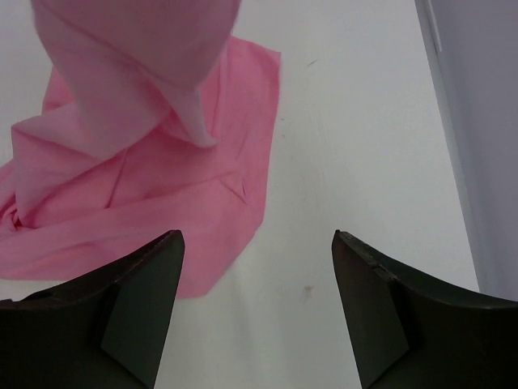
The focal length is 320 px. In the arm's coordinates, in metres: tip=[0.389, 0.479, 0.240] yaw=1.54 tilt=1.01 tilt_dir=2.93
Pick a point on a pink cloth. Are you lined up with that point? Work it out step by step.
Pink cloth: pixel (119, 165)
Spot straight below the gripper: (206, 235)
Error right in the picture ~ -0.095 m
Error up in the picture ~ 0.074 m
Picture right, in the arm's axes = (cos(yaw), sin(yaw)) = (cos(1.54), sin(1.54)) = (0.031, 1.000)
Picture up, in the arm's axes = (-sin(yaw), cos(yaw)) = (-1.000, 0.031)
Move = error right * picture right + error up * picture up = -0.095 * (0.031, 1.000) + 0.074 * (-1.000, 0.031) = (-0.077, -0.093) m
New position = tip + move = (0.389, 0.479) + (-0.077, -0.093) = (0.312, 0.386) m
Distance to move = sqrt((-0.077)**2 + (-0.093)**2) = 0.121 m
Lined up (within 0.02 m)? 0.121 >= 0.02, so no
